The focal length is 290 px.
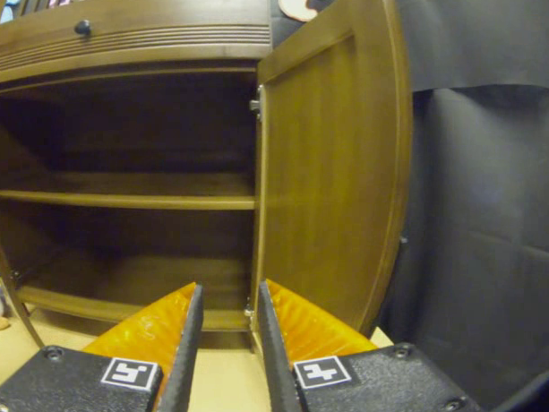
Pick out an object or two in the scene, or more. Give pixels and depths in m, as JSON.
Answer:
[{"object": "shelf", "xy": [124, 197], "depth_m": 0.416}, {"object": "brown wooden shoe cabinet", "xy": [124, 37], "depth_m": 0.301}]

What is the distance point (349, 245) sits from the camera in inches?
7.19

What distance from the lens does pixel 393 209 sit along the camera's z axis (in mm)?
139

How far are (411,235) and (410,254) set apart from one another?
0.081m

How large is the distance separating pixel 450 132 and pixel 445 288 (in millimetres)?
524

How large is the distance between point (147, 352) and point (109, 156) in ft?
2.241

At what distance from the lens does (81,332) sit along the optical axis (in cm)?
50.4

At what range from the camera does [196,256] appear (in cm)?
76.9

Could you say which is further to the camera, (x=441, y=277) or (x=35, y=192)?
(x=441, y=277)

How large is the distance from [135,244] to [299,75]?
0.711 metres

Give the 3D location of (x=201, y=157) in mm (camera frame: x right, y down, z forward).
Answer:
(-177, -133, 671)

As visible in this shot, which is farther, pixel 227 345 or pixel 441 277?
pixel 441 277

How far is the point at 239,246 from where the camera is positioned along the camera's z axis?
804mm

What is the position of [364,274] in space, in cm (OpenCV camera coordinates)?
(5.5, 4.7, 16.2)

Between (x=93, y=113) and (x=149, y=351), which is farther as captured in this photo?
(x=93, y=113)

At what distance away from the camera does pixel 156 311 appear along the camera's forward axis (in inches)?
4.41

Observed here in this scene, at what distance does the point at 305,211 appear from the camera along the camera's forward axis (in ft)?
0.847

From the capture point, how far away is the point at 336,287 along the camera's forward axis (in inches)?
7.82
